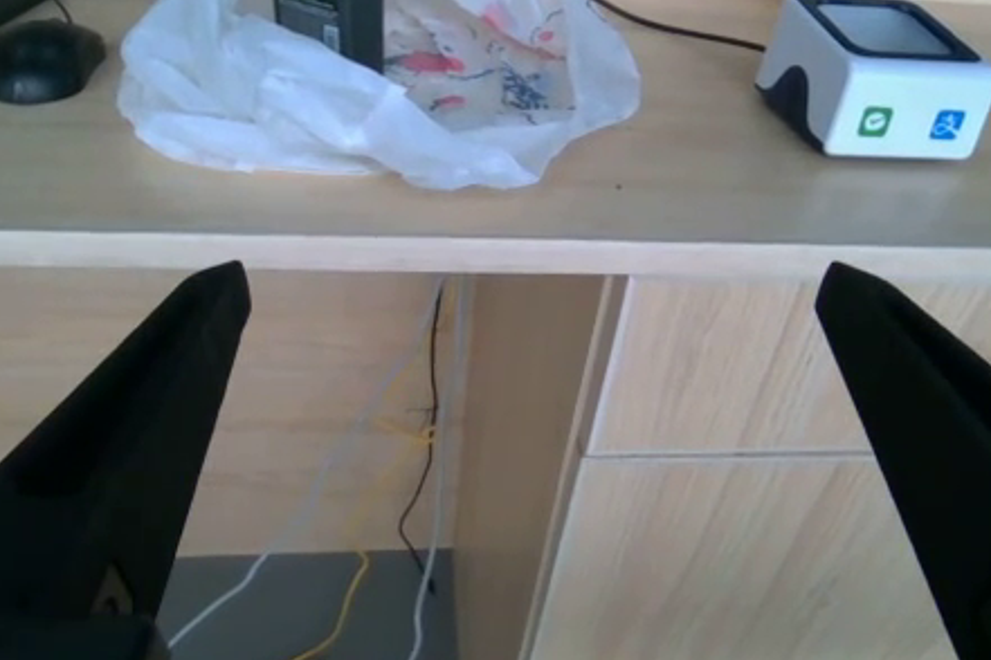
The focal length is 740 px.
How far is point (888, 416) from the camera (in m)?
0.111
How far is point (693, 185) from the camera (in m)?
0.400
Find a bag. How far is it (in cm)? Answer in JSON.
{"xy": [513, 75], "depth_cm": 49.3}
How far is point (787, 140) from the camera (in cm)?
45.8
